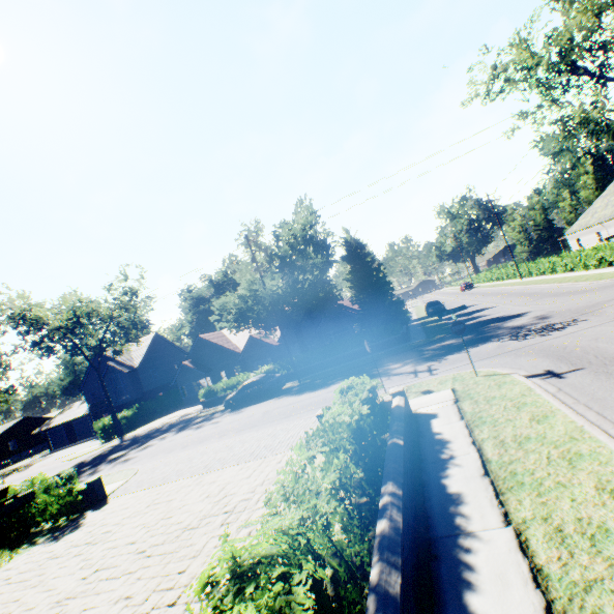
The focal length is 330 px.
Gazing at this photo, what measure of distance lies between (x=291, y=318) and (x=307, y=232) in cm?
763

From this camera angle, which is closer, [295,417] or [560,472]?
[560,472]

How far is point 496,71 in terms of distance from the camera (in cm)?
2431

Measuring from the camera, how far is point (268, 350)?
38.3 metres

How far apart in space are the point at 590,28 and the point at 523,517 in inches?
1082

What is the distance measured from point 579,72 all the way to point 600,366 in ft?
95.1

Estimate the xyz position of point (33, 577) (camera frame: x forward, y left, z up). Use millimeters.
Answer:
(8968, 7342, -7282)

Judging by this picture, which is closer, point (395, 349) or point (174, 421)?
point (395, 349)

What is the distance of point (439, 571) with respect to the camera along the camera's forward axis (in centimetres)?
426

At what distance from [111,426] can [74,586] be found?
32.2 meters

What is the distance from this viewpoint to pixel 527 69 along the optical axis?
25.3 m

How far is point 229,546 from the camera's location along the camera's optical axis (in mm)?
3369

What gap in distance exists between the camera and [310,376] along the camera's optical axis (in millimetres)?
26383

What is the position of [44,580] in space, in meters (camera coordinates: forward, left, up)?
(8.55, 6.74, -7.03)

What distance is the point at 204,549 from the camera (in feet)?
23.4

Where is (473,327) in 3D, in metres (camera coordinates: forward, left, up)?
(21.22, -10.80, -1.38)

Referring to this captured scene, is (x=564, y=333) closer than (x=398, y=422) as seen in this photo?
No

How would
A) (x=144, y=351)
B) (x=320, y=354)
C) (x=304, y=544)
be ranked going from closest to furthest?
(x=304, y=544)
(x=320, y=354)
(x=144, y=351)

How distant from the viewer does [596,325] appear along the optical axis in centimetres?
1216

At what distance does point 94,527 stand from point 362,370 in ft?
49.1

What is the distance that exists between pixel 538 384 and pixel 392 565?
7690mm

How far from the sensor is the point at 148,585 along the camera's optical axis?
659 centimetres

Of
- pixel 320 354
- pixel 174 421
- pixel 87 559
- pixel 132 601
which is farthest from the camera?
pixel 174 421
